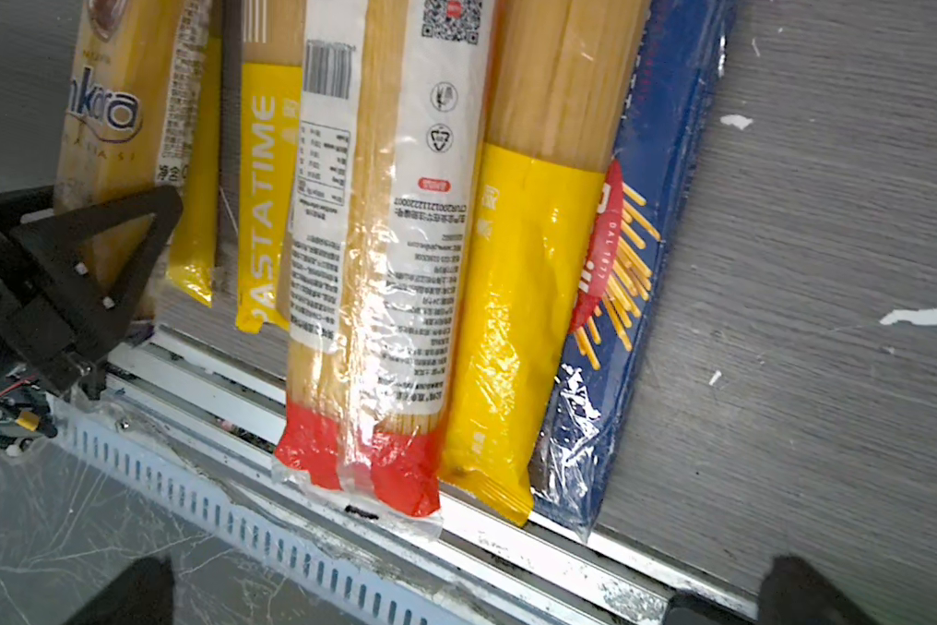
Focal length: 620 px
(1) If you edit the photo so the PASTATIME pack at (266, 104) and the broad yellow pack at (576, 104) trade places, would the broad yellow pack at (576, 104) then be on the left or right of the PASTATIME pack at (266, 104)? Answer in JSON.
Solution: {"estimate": "left"}
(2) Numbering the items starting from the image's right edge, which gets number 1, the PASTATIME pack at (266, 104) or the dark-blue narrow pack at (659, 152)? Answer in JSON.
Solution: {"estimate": "the dark-blue narrow pack"}
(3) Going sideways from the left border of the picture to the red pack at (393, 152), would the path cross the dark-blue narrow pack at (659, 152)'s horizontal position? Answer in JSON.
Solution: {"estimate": "no"}
